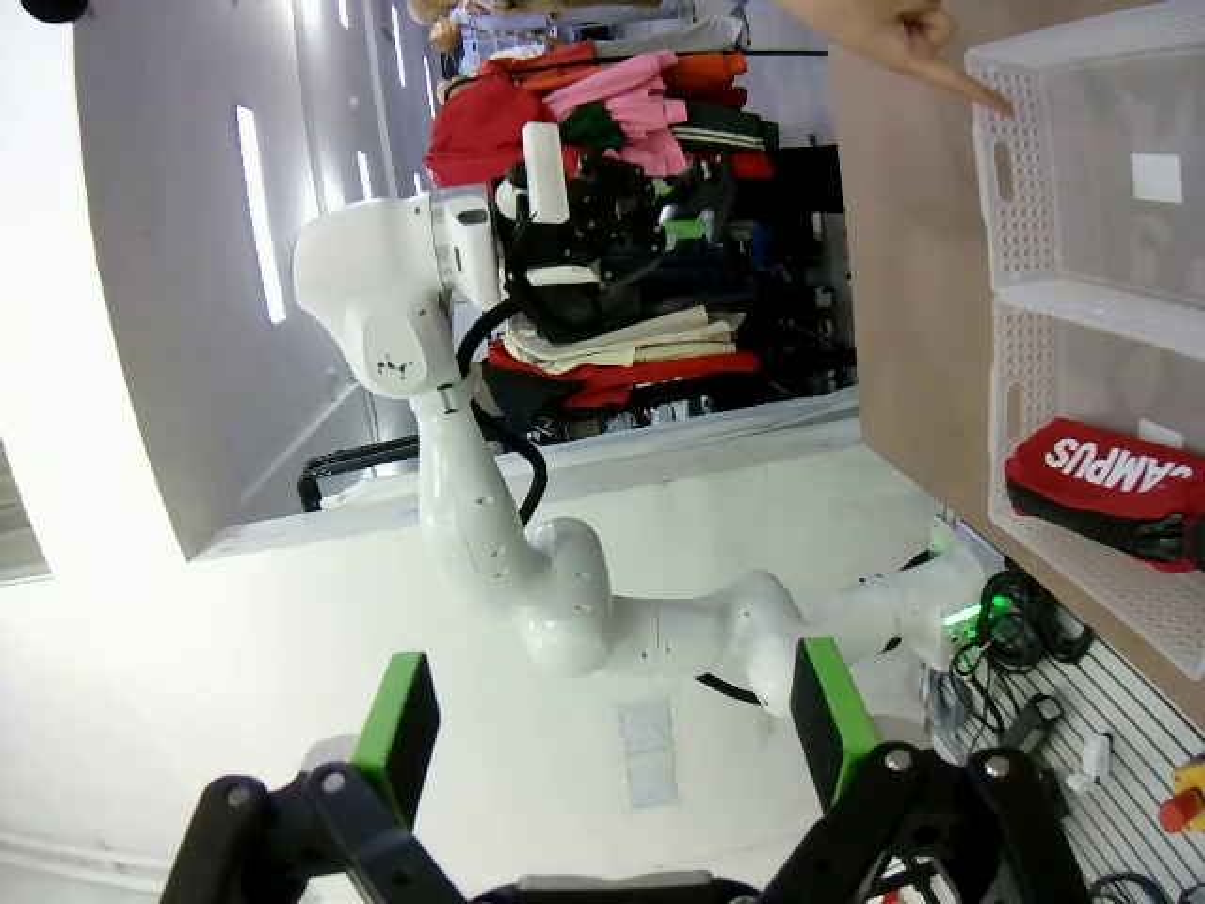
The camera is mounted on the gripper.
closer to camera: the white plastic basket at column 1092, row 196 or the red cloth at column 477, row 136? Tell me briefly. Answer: the white plastic basket
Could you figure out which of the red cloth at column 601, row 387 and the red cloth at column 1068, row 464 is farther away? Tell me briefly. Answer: Probably the red cloth at column 601, row 387.
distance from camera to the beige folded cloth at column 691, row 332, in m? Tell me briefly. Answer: Maybe 1.990 m.
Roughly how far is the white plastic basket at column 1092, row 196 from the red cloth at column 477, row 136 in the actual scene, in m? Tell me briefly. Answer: Around 1.552 m.
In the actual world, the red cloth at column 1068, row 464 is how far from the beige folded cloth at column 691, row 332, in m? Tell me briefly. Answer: About 1.566 m apart.
